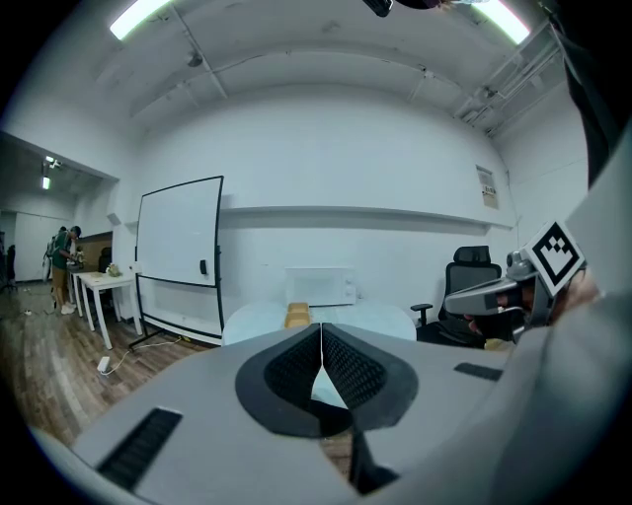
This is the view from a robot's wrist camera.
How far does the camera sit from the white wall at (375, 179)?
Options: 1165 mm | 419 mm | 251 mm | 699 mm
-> 1165 mm
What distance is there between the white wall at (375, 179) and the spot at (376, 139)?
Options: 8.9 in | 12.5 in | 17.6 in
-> 17.6 in
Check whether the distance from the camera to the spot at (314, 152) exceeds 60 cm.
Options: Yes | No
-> Yes
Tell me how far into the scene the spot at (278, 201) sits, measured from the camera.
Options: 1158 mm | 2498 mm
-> 1158 mm
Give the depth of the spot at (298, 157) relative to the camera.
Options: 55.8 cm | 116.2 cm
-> 116.2 cm
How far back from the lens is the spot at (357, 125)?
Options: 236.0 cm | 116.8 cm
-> 116.8 cm
